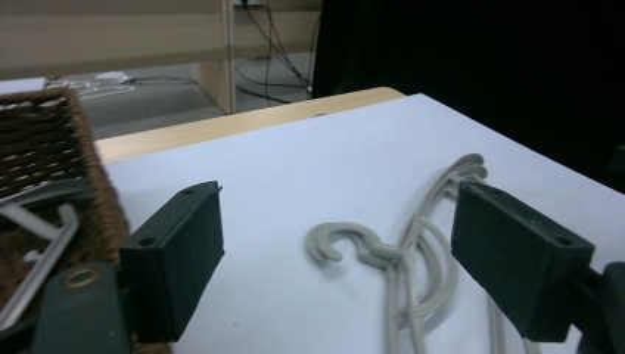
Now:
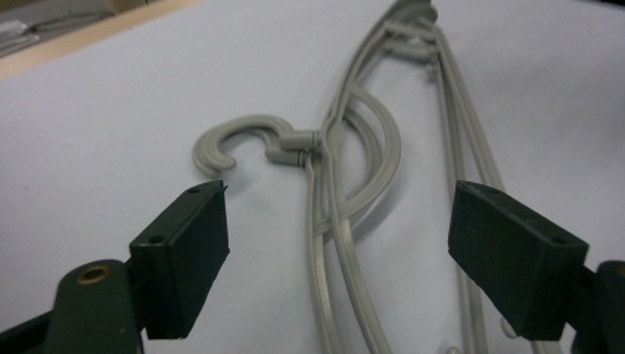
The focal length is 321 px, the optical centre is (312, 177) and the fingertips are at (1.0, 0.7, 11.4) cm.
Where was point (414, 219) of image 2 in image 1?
[462, 331]
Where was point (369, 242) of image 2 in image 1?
[429, 339]
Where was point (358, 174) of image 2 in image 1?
[424, 286]
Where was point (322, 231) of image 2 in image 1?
[398, 322]
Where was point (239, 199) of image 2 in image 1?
[335, 283]
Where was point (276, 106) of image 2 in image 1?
[366, 219]
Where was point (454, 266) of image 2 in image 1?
out of view
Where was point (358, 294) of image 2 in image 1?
out of view
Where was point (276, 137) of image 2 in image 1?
[365, 243]
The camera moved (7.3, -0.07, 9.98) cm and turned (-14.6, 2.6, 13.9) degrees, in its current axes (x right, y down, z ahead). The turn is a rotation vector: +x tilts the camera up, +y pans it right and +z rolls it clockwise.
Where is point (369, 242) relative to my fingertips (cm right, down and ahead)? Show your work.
Same point in image 1: (429, 339)
Lens distortion: small
Without the rotation = (429, 339) rotated by (14.6, -2.6, -13.9) degrees = (427, 218)
Disparity in x = 427 - 369 = 58 px
Pixels from centre = 427 - 312 = 115 px
Depth = (focal length * move right - pixels from centre * move ahead) / disparity = (321 * 7.3 - 115 * 9.98) / 58 = (2343.3 - 1147.7) / 58 = 1195.6 / 58 = 20.6 cm
Right of the camera = (x - centre x) * depth / focal length = (369 - 312) * 20.6 / 321 = 3.7 cm
Down from the camera = (y - centre y) * depth / focal length = (242 - 177) * 20.6 / 321 = 4.2 cm
Offset = (right, down, depth) - fingertips = (3.7, 4.2, 20.6) - (1.0, 0.7, 11.4) = (2.7, 3.5, 9.2) cm
Is that point where the fingertips would close? no
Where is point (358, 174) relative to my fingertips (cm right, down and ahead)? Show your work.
Same point in image 1: (424, 286)
Lens distortion: small
Without the rotation = (424, 286) rotated by (14.6, -2.6, -13.9) degrees = (416, 174)
Disparity in x = 416 - 358 = 58 px
Pixels from centre = 416 - 312 = 104 px
Depth = (focal length * move right - pixels from centre * move ahead) / disparity = (321 * 7.3 - 104 * 9.98) / 58 = (2343.3 - 1037.92) / 58 = 1305.38 / 58 = 22.5 cm
Right of the camera = (x - centre x) * depth / focal length = (358 - 312) * 22.5 / 321 = 3.2 cm
Down from the camera = (y - centre y) * depth / focal length = (174 - 177) * 22.5 / 321 = -0.2 cm
Offset = (right, down, depth) - fingertips = (3.2, -0.2, 22.5) - (1.0, 0.7, 11.4) = (2.2, -0.9, 11.1) cm
Is that point where the fingertips would close? no
